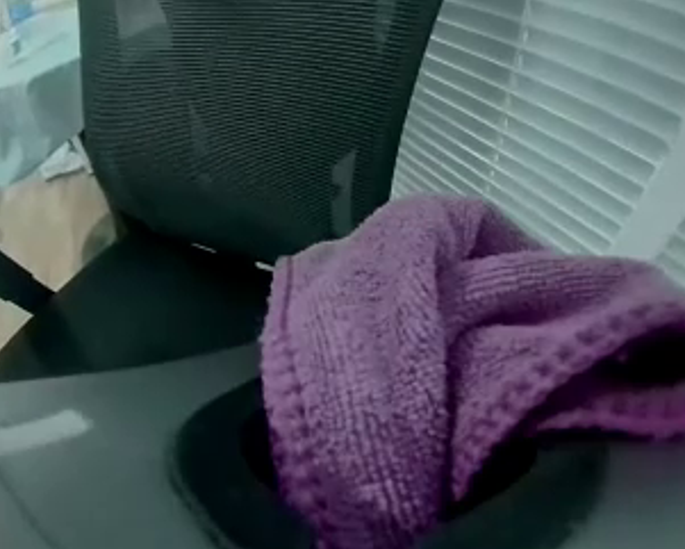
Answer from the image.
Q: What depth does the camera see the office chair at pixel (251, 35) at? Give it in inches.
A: Maybe 9.5 inches.
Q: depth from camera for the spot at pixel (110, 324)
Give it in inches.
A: Roughly 17.4 inches.
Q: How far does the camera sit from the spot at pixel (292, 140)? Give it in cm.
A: The spot at pixel (292, 140) sits about 28.7 centimetres away.
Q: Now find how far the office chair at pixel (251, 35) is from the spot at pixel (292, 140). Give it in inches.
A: I get 3.9 inches.
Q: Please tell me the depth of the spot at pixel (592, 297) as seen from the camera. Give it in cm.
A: About 7.2 centimetres from the camera.
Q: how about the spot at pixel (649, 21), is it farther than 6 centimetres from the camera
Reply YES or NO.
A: YES
